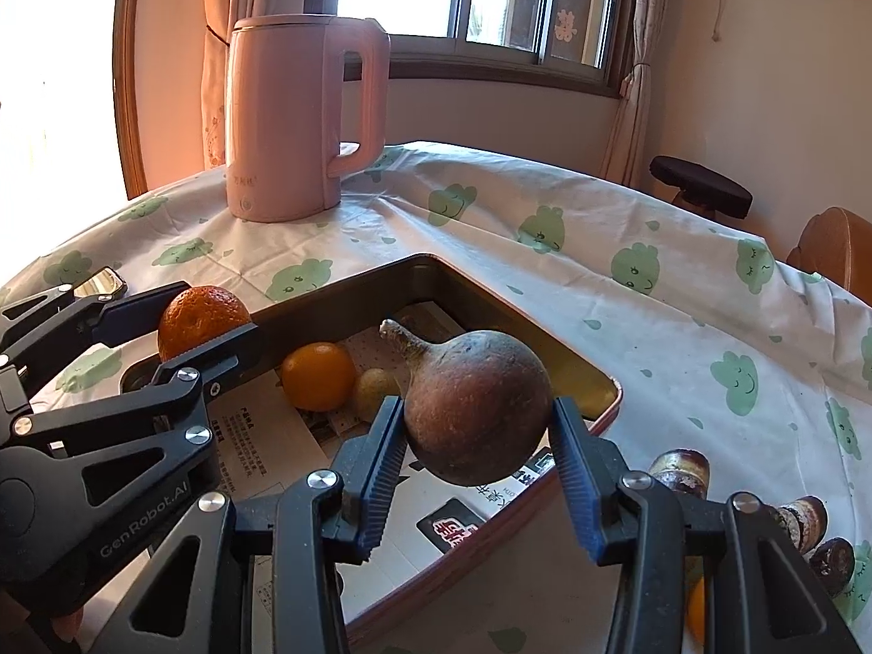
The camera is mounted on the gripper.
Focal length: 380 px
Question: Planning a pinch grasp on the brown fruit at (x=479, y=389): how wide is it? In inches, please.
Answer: ~1.6 in.

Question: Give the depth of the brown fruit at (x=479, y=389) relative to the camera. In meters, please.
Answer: ~0.097 m.

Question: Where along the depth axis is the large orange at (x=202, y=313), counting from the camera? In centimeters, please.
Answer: ~12.6 cm.

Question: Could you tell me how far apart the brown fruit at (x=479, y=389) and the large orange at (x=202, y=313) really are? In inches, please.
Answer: ~4.6 in.

